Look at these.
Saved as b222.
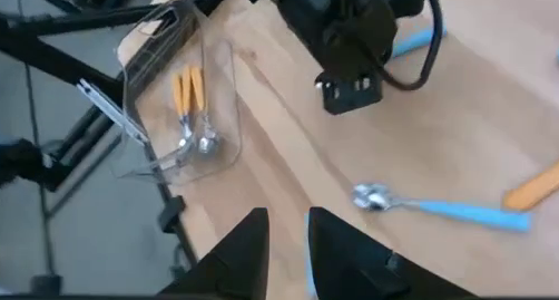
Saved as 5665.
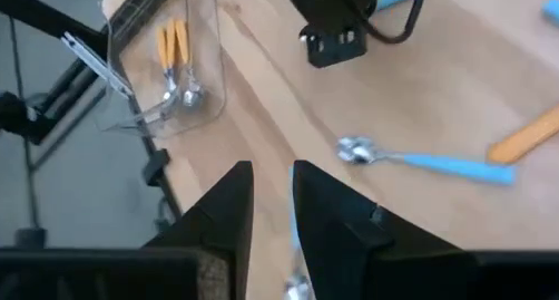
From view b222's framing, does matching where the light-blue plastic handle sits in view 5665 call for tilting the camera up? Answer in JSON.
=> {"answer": "no"}
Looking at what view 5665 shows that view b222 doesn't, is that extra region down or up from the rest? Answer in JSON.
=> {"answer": "down"}
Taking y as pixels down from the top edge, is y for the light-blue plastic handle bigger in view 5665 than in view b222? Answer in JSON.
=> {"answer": "no"}
